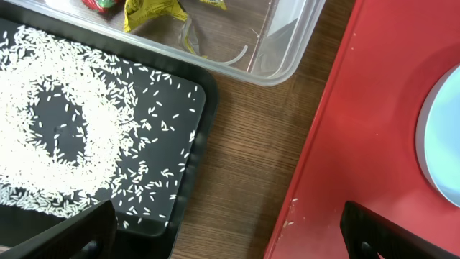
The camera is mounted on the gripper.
Q: Going 0.2 meters along the direction the fingers point: short of the black bin @ (200, 129) still?
1) Yes 2) No
A: 2) No
Q: Must the jaws be moved left so they line up with the black bin @ (200, 129)?
1) No 2) Yes
A: 2) Yes
